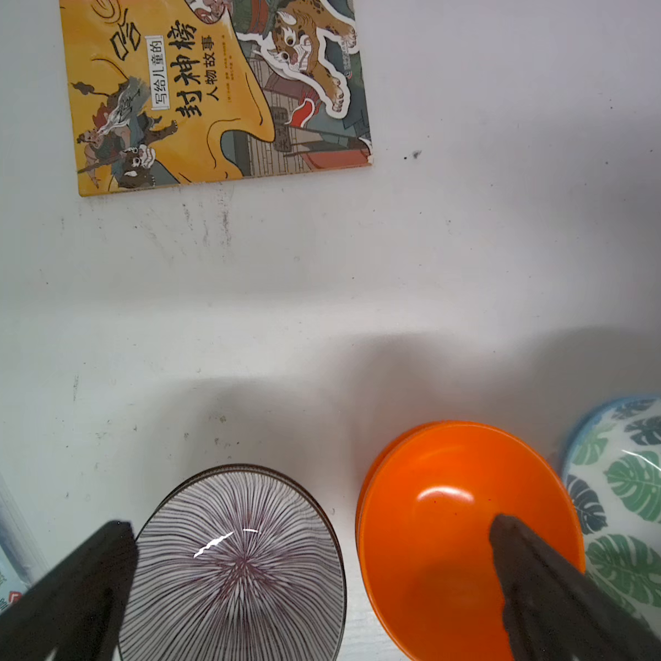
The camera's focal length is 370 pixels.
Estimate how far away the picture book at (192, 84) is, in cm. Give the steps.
Real span ~ 22.9 cm
Edges: (70, 98), (361, 67)
Span in pixels = sqrt((361 - 70)**2 + (98 - 67)**2) = 293 px
Depth = focal length * real span / span in pixels = 370 * 22.9 / 293 = 28.9 cm
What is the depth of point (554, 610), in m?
0.07
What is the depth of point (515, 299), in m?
0.28
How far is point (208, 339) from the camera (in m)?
0.27
